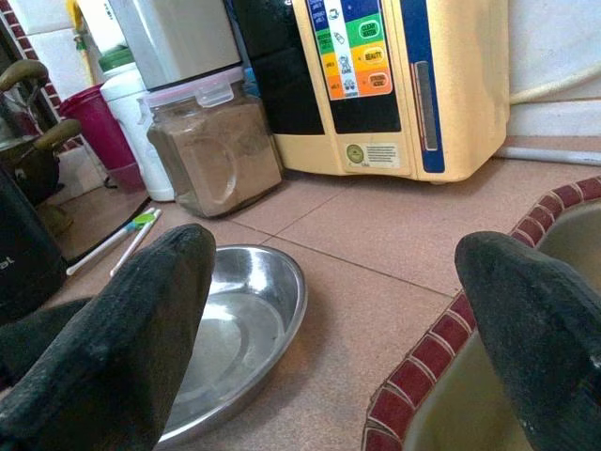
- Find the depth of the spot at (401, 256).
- approx. 273mm
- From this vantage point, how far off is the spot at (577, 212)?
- approx. 281mm
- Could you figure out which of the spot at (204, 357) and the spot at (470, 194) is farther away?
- the spot at (470, 194)
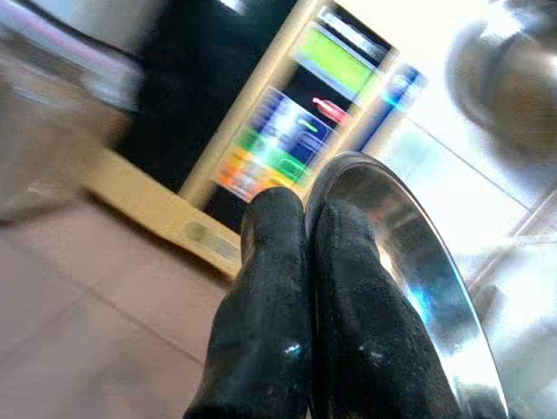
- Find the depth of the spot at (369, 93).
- approx. 321mm
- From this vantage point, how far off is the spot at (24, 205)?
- approx. 264mm
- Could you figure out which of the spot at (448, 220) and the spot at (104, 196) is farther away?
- the spot at (448, 220)
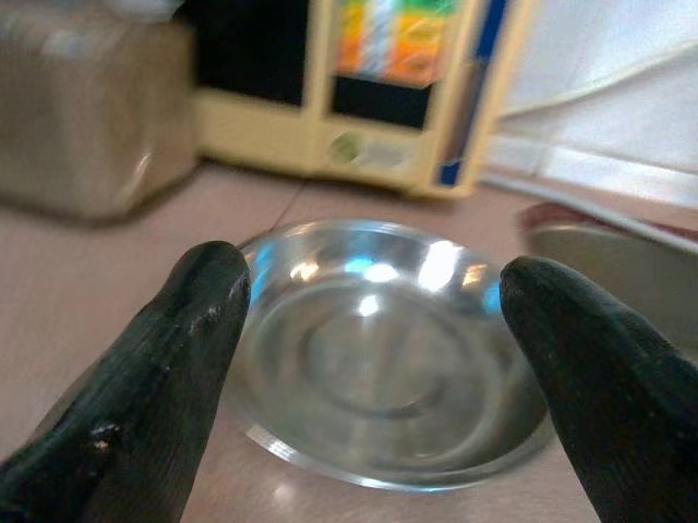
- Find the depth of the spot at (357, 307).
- approx. 238mm
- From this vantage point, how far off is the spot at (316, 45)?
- approx. 280mm
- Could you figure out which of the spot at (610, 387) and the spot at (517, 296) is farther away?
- the spot at (517, 296)
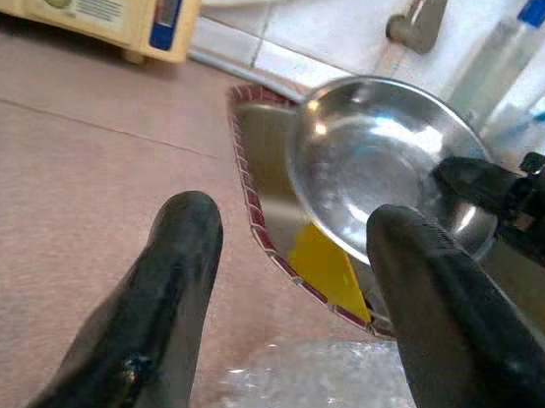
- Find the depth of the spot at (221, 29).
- approx. 479mm
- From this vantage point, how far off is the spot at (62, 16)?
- approx. 291mm
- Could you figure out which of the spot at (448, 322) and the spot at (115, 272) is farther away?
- the spot at (115, 272)
